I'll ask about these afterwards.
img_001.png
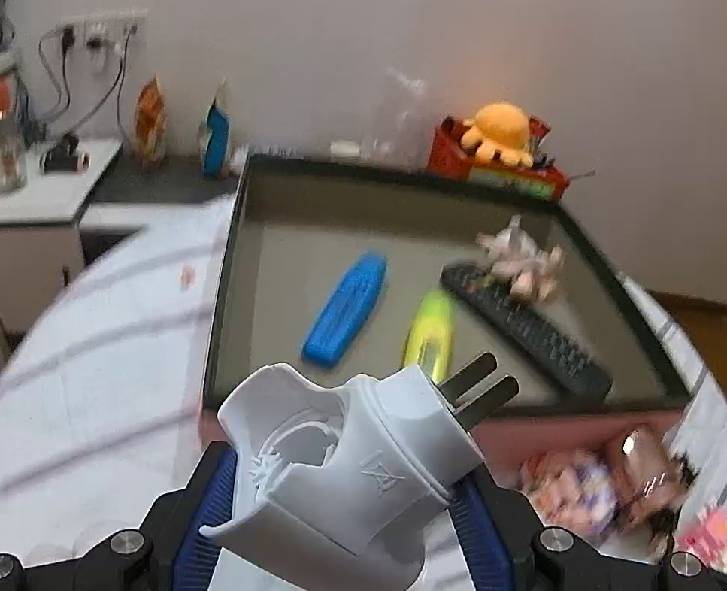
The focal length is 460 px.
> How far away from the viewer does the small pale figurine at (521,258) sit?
About 34.1 cm
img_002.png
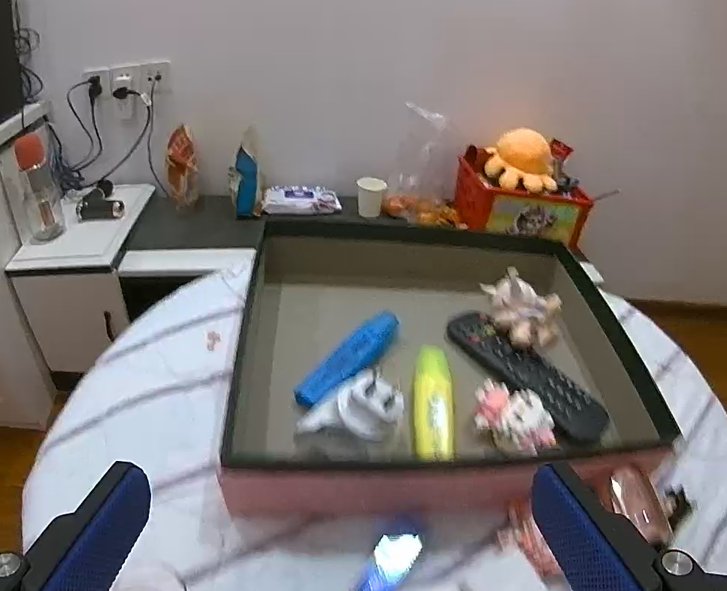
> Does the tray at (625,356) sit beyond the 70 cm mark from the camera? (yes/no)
No
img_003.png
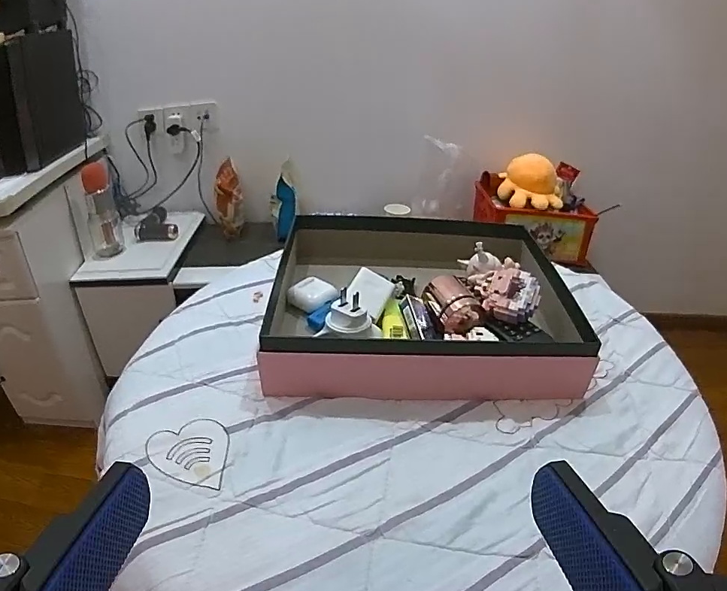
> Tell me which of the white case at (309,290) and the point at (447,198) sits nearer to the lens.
The white case at (309,290)
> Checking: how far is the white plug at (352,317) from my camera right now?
About 36.7 cm
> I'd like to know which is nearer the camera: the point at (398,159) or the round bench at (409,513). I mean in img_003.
The round bench at (409,513)
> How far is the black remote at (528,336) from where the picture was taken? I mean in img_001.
About 29.8 cm
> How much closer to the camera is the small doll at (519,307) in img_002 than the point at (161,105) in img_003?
84.6 cm
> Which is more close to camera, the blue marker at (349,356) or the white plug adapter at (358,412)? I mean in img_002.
The white plug adapter
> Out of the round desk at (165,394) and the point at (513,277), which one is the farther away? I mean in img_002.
The point at (513,277)
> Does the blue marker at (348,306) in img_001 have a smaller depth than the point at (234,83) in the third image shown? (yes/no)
Yes
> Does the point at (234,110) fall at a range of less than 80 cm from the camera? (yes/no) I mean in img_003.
No
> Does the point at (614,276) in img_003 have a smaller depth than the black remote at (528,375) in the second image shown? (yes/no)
No
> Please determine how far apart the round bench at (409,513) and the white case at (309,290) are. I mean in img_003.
About 24.9 cm
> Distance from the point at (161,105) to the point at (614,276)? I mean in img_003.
About 165.5 cm
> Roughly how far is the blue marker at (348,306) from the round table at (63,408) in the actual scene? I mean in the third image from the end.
About 17.9 cm
